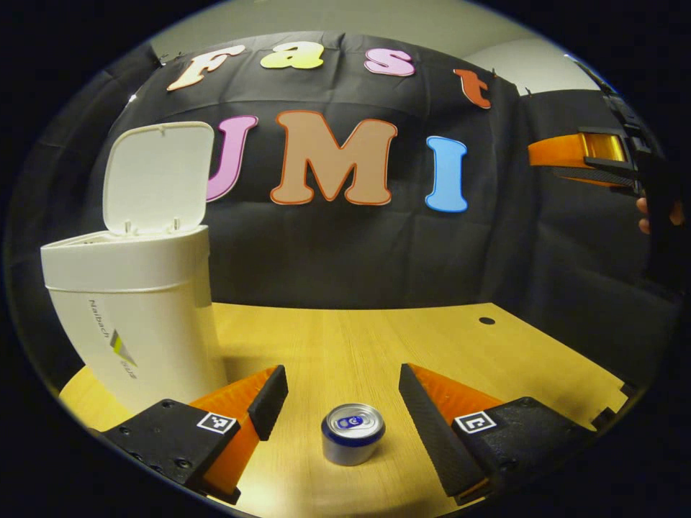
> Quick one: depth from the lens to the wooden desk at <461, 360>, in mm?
379 mm.
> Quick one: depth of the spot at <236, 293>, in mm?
621 mm.
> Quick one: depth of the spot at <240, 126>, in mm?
490 mm.
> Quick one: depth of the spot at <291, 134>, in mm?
492 mm.
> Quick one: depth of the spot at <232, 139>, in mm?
497 mm.
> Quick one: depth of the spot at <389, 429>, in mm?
220 mm.
